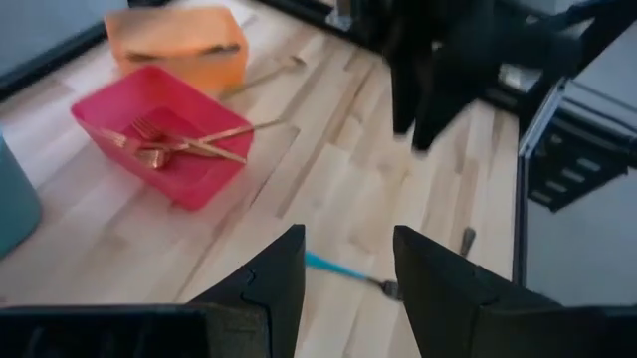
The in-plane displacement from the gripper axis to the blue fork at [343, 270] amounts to 17 mm right and 184 mm down.
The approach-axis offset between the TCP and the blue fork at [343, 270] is 242 mm.
